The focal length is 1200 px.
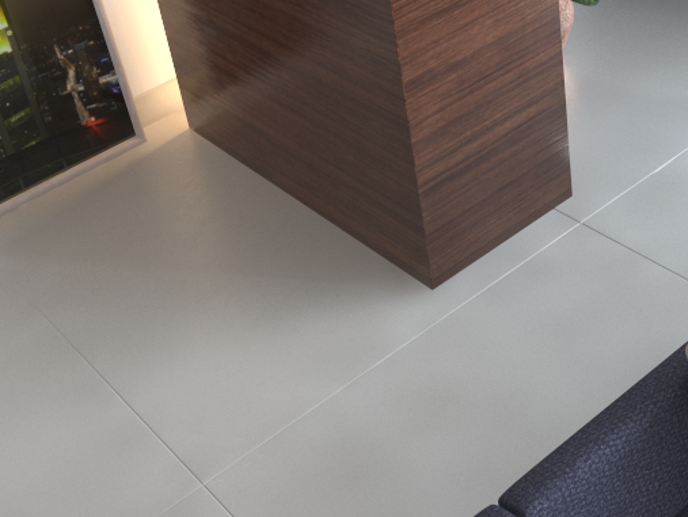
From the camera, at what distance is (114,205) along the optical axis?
316 centimetres

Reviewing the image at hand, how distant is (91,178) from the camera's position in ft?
10.8

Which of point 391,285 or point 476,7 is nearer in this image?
point 476,7

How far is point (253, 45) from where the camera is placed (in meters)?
2.83

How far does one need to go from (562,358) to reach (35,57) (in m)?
1.57

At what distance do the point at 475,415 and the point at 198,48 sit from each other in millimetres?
1257

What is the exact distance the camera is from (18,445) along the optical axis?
2537mm

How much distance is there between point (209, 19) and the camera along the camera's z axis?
2949 millimetres

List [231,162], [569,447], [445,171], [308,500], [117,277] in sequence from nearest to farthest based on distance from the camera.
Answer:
[569,447] < [308,500] < [445,171] < [117,277] < [231,162]

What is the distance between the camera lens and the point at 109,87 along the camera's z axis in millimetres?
3265

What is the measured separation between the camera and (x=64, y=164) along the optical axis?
3270 mm

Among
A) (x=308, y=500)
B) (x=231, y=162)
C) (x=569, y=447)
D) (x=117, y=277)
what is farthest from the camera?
(x=231, y=162)

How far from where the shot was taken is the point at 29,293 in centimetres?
292

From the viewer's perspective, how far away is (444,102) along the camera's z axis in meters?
2.48

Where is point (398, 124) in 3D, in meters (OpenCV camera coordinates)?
(0.11, -0.28, 2.47)

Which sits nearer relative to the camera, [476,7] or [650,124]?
[476,7]

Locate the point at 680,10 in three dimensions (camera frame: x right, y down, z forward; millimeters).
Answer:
(1011, -738, 3518)

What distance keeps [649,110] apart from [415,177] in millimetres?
920

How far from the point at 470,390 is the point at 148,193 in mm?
1136

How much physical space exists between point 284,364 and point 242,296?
0.85 ft

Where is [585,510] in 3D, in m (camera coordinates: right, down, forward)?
(0.29, 0.30, 1.50)

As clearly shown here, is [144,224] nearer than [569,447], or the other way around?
[569,447]

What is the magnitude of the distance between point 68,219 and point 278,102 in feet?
2.22
